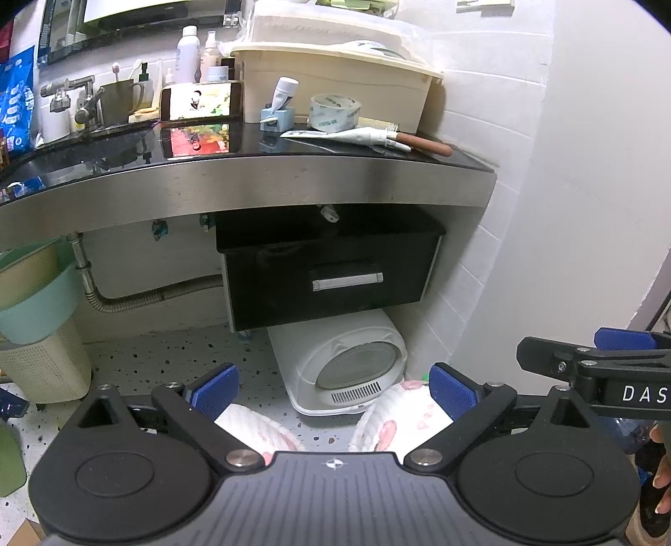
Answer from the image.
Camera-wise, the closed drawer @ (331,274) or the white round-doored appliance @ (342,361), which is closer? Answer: It looks like the closed drawer is nearer.
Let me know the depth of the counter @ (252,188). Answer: Its depth is about 14.6 inches.
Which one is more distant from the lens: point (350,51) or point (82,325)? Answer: Farther: point (82,325)
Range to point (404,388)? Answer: The camera is 16.7 inches from point (404,388).
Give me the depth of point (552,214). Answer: I'd say 15.7 inches.
